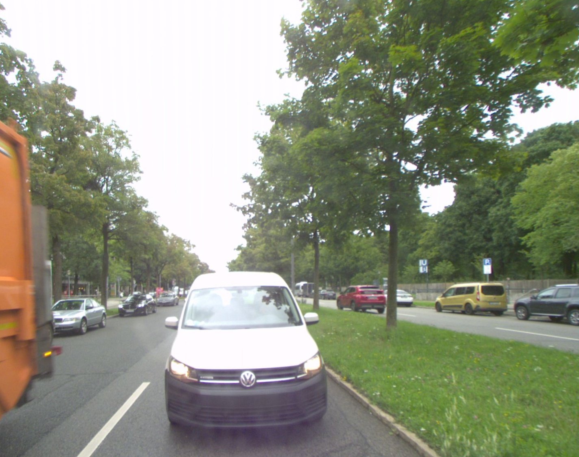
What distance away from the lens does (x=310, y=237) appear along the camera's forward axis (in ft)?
57.8

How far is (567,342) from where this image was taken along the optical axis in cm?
1168

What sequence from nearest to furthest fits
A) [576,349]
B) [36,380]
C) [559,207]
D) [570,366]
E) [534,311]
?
[36,380] < [570,366] < [576,349] < [534,311] < [559,207]

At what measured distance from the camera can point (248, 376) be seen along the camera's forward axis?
11.2 ft

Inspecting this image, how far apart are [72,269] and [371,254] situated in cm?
4914

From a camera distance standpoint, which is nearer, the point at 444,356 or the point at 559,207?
the point at 444,356

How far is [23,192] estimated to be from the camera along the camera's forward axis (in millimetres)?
3542

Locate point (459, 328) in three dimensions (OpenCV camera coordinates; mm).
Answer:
(6288, 3908, 14971)

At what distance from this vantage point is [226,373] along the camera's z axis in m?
3.42

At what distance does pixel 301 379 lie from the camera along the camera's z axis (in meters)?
3.54

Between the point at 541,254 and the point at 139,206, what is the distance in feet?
117

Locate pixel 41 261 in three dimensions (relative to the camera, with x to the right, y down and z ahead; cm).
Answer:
(-261, 32, 351)

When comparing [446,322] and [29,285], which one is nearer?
[29,285]

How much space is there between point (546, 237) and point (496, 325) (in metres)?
21.6

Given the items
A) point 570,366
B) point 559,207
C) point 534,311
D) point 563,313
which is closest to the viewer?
point 570,366

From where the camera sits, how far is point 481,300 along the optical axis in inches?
853

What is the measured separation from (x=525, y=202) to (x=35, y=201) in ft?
133

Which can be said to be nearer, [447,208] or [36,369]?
[36,369]

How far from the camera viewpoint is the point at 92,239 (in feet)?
85.2

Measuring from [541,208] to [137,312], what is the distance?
118 ft

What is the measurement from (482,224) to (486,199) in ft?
11.6

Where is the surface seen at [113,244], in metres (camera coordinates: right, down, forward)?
(-13.32, 1.14, 26.27)

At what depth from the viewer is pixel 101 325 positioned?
48.3 ft
